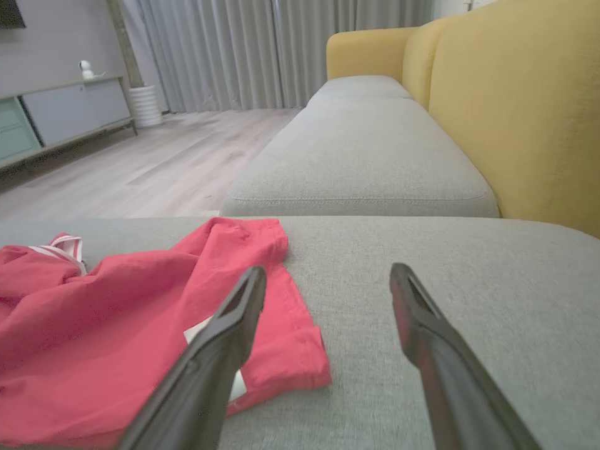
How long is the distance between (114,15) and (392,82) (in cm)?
264.0

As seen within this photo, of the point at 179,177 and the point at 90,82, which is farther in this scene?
the point at 90,82

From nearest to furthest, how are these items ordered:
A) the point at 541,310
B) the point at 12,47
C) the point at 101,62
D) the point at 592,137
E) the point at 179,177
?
the point at 541,310
the point at 592,137
the point at 179,177
the point at 12,47
the point at 101,62

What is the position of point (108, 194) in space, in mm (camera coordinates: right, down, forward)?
(-992, -158, 1681)

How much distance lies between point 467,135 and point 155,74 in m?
3.812

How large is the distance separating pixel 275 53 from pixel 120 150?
189.0 cm

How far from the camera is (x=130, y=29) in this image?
3195mm

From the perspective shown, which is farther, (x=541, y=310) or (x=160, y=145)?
(x=160, y=145)

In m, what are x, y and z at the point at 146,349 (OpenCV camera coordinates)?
(-0.117, 0.095, 0.236)

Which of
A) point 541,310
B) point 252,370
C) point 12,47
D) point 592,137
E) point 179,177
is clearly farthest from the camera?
point 12,47

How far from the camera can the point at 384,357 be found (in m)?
0.212

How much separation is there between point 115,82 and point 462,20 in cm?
266.8

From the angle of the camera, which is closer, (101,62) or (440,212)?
(440,212)

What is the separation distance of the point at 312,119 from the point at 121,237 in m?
0.772

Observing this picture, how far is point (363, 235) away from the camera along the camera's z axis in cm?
36.5

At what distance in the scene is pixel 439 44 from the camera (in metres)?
1.261

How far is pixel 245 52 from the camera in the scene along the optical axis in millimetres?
3444

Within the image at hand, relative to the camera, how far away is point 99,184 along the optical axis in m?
1.821

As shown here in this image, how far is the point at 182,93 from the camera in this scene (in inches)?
148.96

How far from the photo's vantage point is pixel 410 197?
54.4cm

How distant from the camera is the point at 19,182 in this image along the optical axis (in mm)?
2054

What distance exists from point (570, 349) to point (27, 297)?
411 mm

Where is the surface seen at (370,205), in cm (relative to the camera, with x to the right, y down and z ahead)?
(12.9, -3.6, 55.7)
